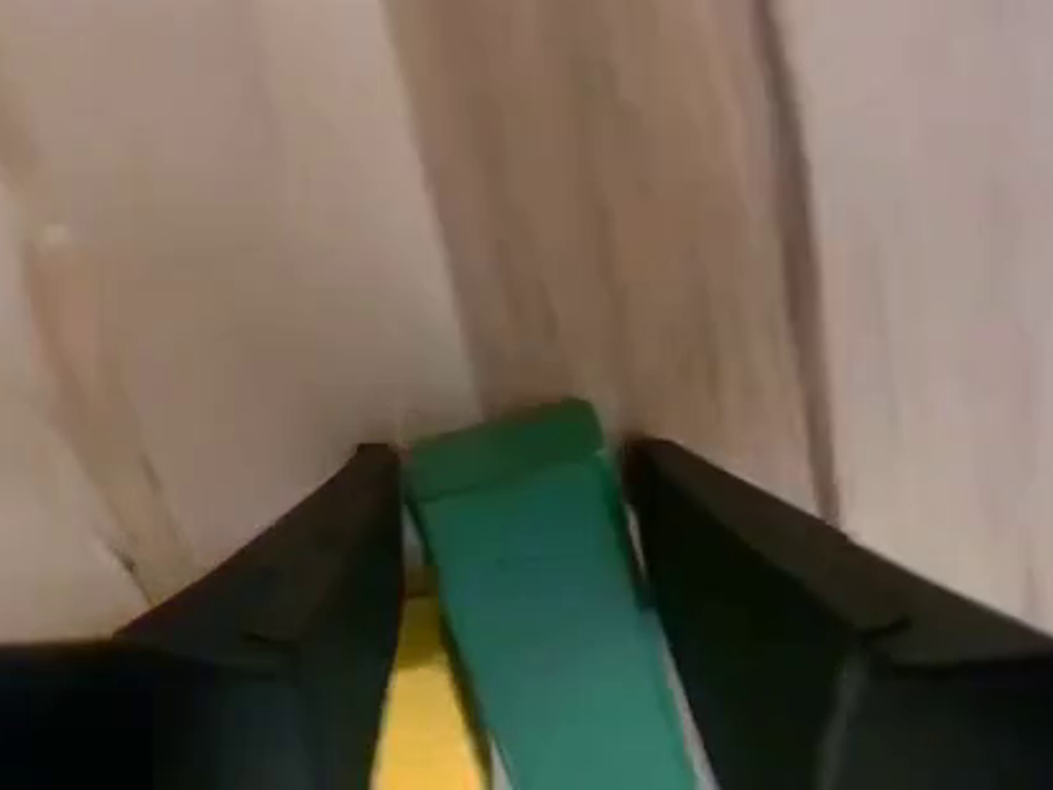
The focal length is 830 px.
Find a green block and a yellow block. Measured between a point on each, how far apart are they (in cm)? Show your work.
Green block: pixel (516, 485), depth ≈ 9.2 cm
Yellow block: pixel (424, 750), depth ≈ 10.2 cm
Difference in the image plane ≈ 3.6 cm
Depth difference = 10.2 - 9.2 = 1.0 cm
Straight-line distance = sqrt(difference in the image plane^2 + depth difference^2) = sqrt(3.6^2 + 1.0^2) = 3.7 cm
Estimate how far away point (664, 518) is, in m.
0.094
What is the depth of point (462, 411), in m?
0.104
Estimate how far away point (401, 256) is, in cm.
9.8
